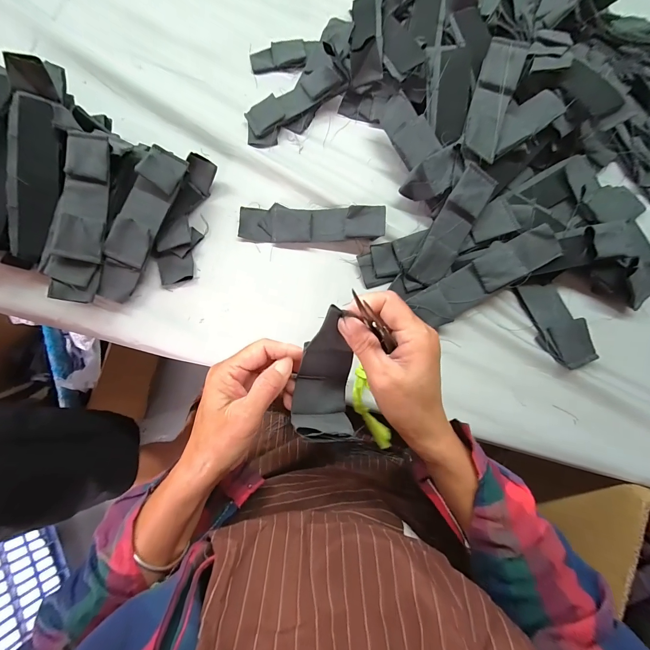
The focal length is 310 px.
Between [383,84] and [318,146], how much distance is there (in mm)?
130

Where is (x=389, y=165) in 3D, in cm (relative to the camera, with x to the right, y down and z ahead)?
(9.5, -23.4, 45.1)

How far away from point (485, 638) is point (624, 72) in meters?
0.68

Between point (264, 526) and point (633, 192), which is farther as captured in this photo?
point (633, 192)

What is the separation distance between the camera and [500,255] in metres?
0.37

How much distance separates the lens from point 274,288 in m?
0.41

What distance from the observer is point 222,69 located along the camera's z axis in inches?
19.49

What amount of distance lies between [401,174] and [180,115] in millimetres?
358

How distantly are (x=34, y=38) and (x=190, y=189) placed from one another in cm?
42.0

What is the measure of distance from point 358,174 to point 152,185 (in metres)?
0.28

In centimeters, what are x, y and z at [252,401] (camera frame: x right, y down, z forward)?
(-5.3, 5.7, 22.6)

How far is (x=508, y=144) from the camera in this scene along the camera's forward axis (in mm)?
391

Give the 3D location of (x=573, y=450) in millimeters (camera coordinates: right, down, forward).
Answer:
(288, 145, 355)

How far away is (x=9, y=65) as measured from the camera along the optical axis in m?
0.35

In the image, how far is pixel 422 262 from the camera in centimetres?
38.1

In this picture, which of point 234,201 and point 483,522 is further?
point 234,201

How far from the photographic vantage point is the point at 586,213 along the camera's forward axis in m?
0.40

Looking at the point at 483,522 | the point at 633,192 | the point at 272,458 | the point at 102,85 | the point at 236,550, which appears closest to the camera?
the point at 236,550

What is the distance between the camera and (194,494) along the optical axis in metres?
0.24

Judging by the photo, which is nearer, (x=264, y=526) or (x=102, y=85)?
(x=264, y=526)

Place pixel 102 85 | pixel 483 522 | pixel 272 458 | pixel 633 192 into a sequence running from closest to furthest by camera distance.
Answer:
pixel 483 522
pixel 272 458
pixel 633 192
pixel 102 85

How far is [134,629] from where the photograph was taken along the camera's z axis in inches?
6.89

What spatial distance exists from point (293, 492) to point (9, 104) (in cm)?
55.7
